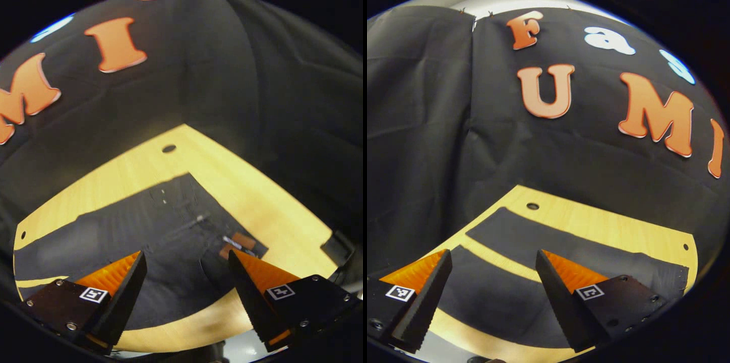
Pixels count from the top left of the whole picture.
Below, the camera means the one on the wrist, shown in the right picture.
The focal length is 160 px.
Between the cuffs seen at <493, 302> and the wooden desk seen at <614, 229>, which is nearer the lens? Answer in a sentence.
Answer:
I'd say the cuffs.
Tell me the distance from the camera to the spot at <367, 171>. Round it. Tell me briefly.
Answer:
Around 33cm.
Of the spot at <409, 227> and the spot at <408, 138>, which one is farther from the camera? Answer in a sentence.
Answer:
The spot at <409, 227> is more distant.
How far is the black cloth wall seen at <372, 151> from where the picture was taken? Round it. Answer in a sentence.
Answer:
I'd say 33cm.
